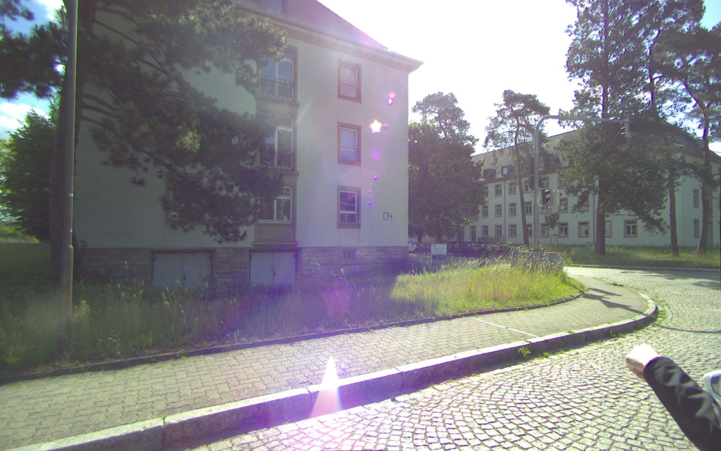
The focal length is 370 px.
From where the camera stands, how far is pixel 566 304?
8.01 metres

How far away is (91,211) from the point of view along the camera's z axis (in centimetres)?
1488

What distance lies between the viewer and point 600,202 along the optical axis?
2364 centimetres

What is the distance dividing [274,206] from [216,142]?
45.4ft

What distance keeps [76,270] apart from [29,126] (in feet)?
126

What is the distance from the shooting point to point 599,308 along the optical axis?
7767 millimetres

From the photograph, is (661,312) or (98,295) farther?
(661,312)

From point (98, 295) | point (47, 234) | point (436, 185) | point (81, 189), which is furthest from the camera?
point (436, 185)

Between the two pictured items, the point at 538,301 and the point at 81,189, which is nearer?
the point at 538,301

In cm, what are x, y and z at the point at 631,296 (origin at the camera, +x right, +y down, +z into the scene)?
(706, 173, 975)

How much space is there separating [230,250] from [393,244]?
31.1ft

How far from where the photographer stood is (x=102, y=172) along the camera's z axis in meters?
15.1

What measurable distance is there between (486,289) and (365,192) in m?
13.7

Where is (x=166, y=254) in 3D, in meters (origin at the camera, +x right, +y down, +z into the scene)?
(-8.79, 1.14, 16.55)

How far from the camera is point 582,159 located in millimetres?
25735

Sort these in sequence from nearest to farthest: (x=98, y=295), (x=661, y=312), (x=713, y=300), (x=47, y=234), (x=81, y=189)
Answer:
(x=98, y=295) → (x=661, y=312) → (x=713, y=300) → (x=47, y=234) → (x=81, y=189)

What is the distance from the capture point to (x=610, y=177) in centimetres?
2604

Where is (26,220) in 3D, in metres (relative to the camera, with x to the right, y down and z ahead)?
(-35.02, -0.73, 38.46)

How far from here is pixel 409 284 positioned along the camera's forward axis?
31.5 feet

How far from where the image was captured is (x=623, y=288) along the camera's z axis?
37.5ft

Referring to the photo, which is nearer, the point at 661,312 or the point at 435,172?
the point at 661,312

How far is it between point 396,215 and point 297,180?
6.57m

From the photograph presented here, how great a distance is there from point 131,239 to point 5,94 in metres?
10.2
